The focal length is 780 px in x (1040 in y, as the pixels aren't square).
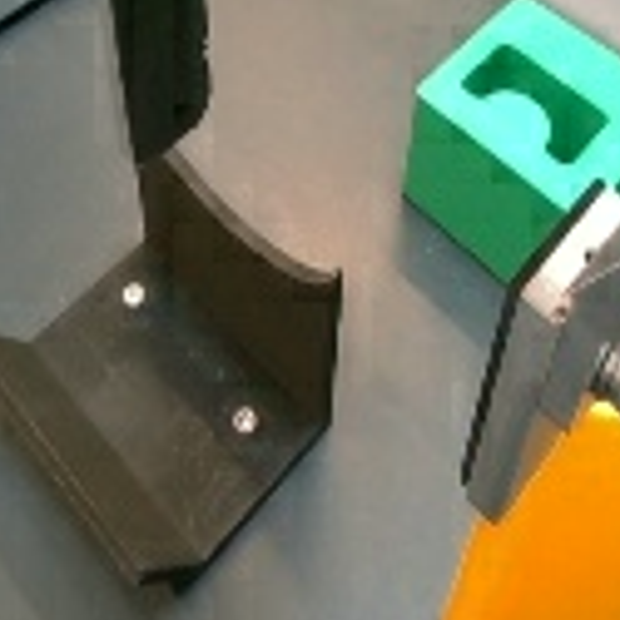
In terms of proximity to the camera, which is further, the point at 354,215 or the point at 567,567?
the point at 354,215

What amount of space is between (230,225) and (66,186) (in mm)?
142

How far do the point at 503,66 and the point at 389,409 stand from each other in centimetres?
15.3

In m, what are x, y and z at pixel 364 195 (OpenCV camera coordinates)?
(0.028, -0.044, 0.417)

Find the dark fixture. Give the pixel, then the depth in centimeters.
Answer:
[156,394], 34.1 centimeters

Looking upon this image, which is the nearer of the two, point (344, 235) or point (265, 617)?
point (265, 617)

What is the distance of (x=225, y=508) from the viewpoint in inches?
12.36

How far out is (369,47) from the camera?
47.9 cm

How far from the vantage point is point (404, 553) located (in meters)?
0.32

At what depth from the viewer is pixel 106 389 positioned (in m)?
0.34

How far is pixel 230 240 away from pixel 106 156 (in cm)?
14.2

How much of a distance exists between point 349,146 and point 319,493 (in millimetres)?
167

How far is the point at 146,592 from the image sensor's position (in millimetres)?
301

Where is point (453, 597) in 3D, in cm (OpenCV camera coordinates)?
(5.1, 7.6, 26.9)

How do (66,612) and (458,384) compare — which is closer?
(66,612)

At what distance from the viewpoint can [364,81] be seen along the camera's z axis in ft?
1.52

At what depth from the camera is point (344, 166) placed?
1.405 ft

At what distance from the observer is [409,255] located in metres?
0.40
